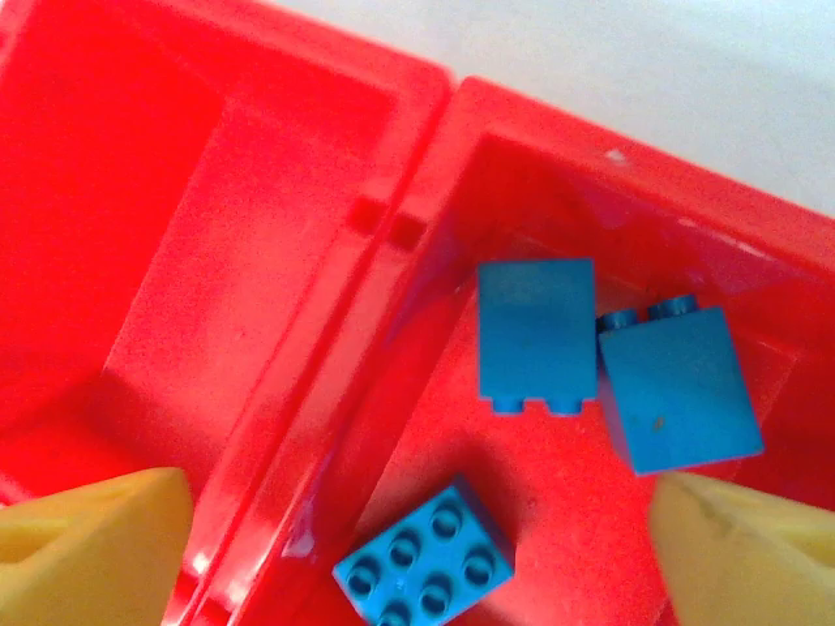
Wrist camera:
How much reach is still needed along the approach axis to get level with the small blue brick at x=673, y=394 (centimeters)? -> 4.0 cm
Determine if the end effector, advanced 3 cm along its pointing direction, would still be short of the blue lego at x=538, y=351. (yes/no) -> yes
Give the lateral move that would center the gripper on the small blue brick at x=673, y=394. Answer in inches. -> right 2.6 in
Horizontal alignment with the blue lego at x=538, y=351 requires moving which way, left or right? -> right
